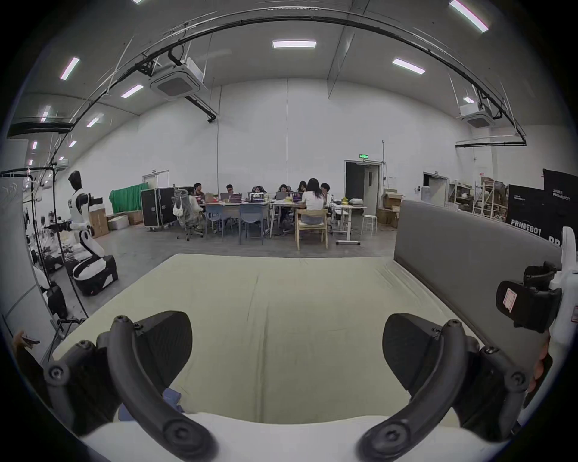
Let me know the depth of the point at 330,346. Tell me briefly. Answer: Estimated at 0.54 m.
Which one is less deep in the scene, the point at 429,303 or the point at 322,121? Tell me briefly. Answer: The point at 429,303 is closer to the camera.
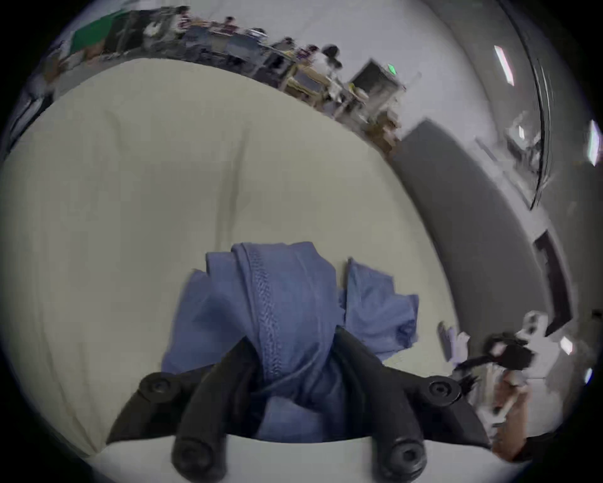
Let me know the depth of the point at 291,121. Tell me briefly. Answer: Estimated at 0.58 m.
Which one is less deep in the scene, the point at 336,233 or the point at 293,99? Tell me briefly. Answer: The point at 336,233 is closer to the camera.
